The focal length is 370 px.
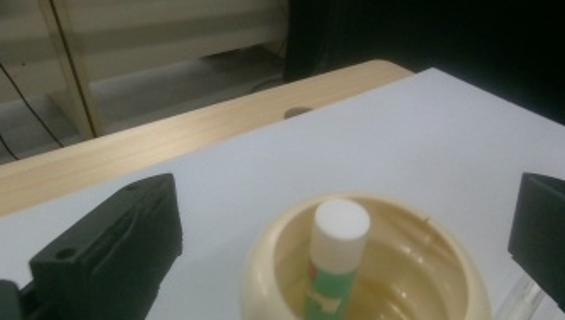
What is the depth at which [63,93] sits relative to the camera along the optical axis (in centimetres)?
142.3

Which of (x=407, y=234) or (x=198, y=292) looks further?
(x=198, y=292)

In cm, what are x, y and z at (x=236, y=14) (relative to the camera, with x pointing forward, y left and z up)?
(162.9, 19.7, 63.9)

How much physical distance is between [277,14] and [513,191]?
1.640 metres

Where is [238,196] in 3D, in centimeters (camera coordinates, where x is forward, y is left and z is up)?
(31.1, 3.6, -3.1)

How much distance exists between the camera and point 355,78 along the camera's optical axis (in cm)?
56.0

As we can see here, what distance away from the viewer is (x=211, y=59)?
2.105 metres

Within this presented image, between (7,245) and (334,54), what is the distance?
4.523 feet

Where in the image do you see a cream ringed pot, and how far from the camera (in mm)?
(366,298), 220 mm

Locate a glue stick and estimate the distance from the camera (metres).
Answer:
[334,266], 0.165 metres

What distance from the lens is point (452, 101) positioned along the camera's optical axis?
47.2 cm

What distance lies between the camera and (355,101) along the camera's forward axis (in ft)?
1.489

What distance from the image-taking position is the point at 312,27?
4.944ft

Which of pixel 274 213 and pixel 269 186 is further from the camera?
pixel 269 186

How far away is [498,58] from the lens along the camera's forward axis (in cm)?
83.8

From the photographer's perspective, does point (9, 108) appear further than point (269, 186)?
Yes

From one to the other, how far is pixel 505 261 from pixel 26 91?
4.651 feet

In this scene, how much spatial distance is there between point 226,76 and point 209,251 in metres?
1.796

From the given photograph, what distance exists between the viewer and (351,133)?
0.397 m
